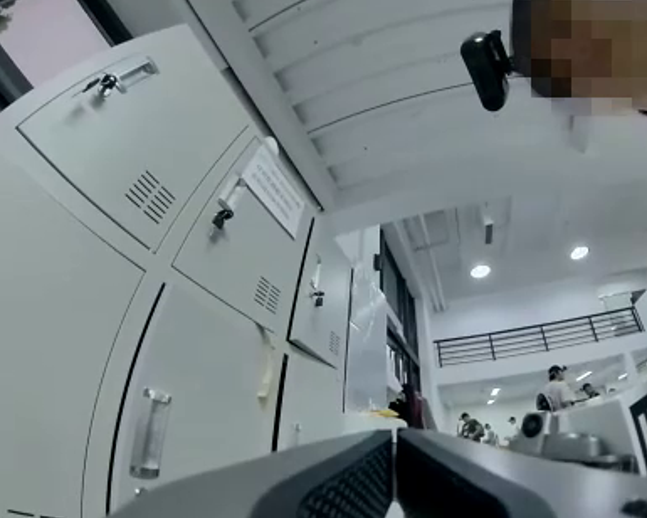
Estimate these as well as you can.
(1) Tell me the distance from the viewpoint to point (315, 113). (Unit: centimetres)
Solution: I'd say 158.6 cm.
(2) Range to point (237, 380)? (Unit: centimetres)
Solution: 41.2 cm, roughly.
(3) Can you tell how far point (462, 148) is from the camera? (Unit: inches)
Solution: Its depth is about 60.2 in.
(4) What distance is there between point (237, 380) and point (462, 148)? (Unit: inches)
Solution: Close to 72.2 in.
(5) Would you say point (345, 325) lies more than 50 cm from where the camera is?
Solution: yes
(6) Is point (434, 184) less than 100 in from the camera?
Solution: yes
